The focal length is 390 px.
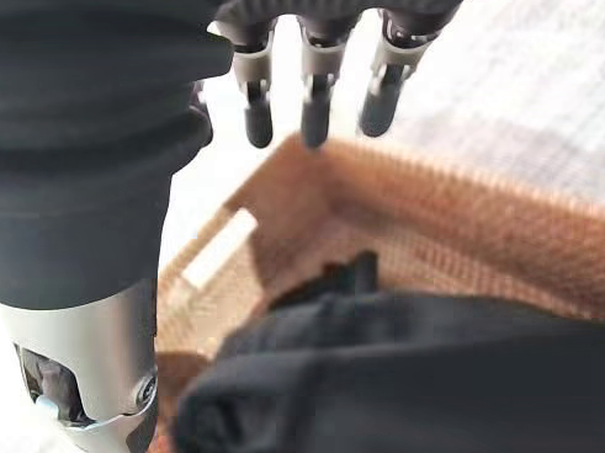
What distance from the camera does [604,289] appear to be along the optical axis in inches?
11.24

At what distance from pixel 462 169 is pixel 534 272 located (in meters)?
0.10

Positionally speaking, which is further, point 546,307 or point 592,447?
point 546,307

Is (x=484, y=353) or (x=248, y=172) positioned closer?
(x=484, y=353)

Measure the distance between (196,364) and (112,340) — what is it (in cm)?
29.2

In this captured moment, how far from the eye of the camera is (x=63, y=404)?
0.06 meters

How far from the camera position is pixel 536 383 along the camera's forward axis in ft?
0.62

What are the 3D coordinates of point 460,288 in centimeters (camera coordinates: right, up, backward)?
(13.0, -5.2, -33.4)

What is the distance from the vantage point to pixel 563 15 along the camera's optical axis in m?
0.61

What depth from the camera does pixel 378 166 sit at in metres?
0.36

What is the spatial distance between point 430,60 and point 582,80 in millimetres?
234

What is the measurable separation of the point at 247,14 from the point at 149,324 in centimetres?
8.2

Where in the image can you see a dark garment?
(436, 405)

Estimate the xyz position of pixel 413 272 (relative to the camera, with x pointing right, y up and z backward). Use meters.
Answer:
(0.099, -0.041, -0.357)

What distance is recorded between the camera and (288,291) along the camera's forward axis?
38.2cm

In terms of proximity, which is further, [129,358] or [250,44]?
[250,44]

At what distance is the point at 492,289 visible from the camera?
12.87 inches

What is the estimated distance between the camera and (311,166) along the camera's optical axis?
0.39 meters
